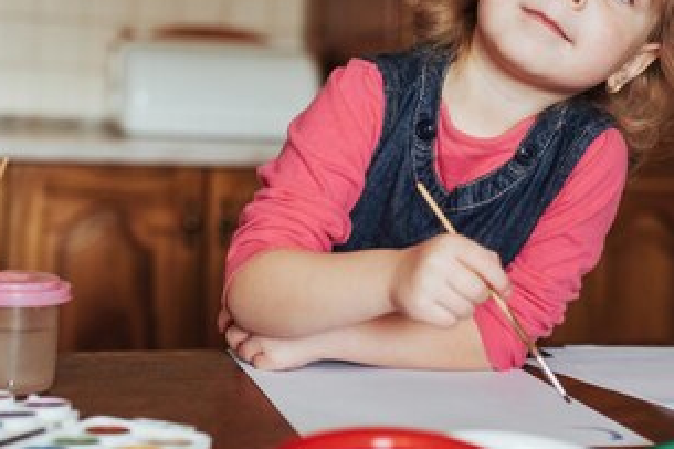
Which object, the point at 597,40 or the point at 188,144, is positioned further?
the point at 188,144

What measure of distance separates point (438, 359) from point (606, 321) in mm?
1761

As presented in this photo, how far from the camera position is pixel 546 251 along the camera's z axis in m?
1.28

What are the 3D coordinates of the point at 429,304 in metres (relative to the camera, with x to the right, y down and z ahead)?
(0.06, 0.05, 0.93)

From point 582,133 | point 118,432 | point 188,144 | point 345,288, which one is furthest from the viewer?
point 188,144

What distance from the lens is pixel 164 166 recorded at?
2608 millimetres

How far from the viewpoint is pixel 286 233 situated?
1189 millimetres

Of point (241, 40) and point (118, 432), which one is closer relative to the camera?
point (118, 432)

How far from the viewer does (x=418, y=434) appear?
2.39 feet

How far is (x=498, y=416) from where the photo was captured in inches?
36.4

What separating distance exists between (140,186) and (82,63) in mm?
565

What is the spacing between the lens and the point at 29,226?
253 cm

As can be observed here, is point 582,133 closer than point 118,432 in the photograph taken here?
No

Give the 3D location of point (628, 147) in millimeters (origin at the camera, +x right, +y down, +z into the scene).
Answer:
(289, -77, 1435)

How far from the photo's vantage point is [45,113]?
119 inches

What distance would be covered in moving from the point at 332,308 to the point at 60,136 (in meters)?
1.77

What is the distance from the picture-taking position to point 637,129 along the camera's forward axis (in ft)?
4.69

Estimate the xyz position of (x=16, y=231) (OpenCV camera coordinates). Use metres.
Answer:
(-0.57, 0.01, 2.53)

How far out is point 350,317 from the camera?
104 cm

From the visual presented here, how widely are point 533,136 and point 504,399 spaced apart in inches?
16.1

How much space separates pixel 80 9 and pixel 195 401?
2.24 m

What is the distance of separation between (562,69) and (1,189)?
1.50m

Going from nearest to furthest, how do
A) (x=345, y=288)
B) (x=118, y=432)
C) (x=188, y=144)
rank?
(x=118, y=432) → (x=345, y=288) → (x=188, y=144)
